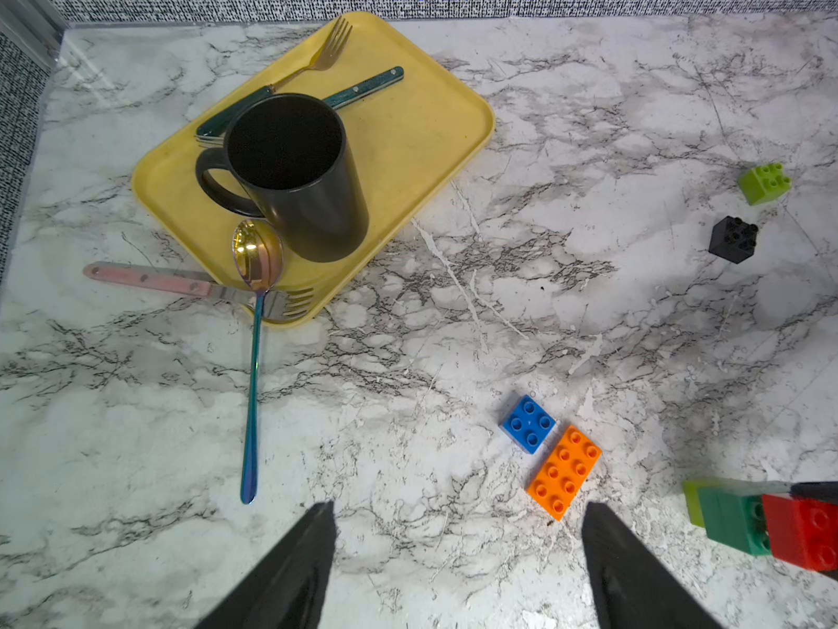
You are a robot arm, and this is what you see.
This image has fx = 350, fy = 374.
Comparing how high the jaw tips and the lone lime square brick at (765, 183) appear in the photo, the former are lower.
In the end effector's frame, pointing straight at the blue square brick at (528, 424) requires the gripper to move down.
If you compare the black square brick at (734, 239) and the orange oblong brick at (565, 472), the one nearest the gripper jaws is the orange oblong brick.
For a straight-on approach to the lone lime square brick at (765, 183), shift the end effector 31.3 centimetres right and 4.5 centimetres up.
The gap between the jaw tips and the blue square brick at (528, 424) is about 19.0 centimetres.
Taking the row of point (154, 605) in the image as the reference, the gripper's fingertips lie above it.
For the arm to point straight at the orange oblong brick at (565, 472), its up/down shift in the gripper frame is 13.5 centimetres down.
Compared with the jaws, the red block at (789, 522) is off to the right.
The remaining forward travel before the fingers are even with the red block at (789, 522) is 6.2 centimetres.
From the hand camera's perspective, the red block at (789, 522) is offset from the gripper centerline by 9.0 centimetres down.
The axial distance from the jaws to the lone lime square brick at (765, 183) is 31.1 centimetres.
